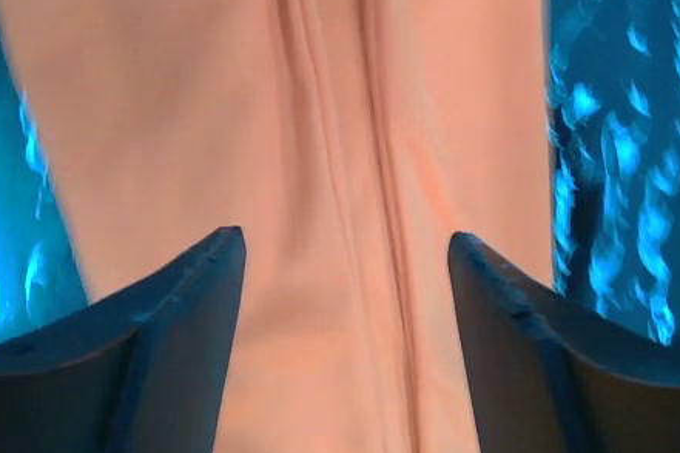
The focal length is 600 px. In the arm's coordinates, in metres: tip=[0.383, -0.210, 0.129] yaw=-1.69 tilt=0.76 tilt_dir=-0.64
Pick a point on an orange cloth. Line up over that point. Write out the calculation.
Orange cloth: at (267, 2)
Where the gripper would land: (232, 160)
Offset right in the image: about 0.016 m
Offset up in the image: about 0.063 m
Image right, in the arm's axes = (cos(yaw), sin(yaw)) = (cos(-1.69), sin(-1.69)) = (-0.119, -0.993)
Image up, in the arm's axes = (-sin(yaw), cos(yaw)) = (0.993, -0.119)
Move = offset right * image right + offset up * image up = 0.016 * (-0.119, -0.993) + 0.063 * (0.993, -0.119) = (0.061, -0.023) m
New position = tip + move = (0.383, -0.210) + (0.061, -0.023) = (0.444, -0.233) m
Length of the move = sqrt(0.061^2 + (-0.023)^2) = 0.065 m
Lined up before the move (within 0.02 m)? 0.065 >= 0.02, so no
